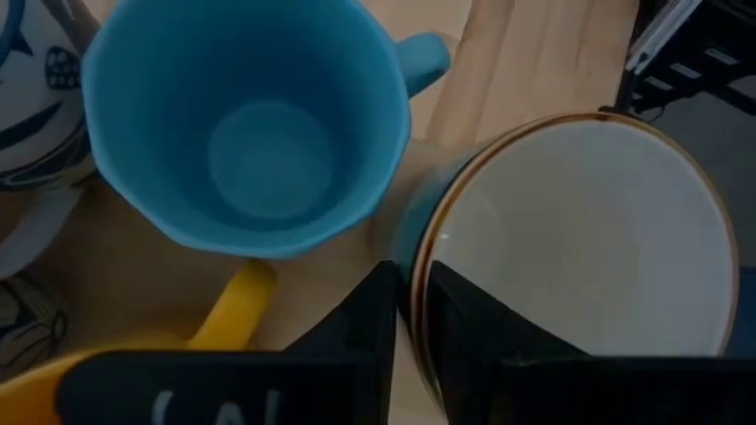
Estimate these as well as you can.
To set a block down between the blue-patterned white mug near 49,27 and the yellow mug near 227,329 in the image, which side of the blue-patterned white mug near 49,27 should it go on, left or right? right
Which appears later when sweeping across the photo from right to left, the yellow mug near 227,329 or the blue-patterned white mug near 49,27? the blue-patterned white mug
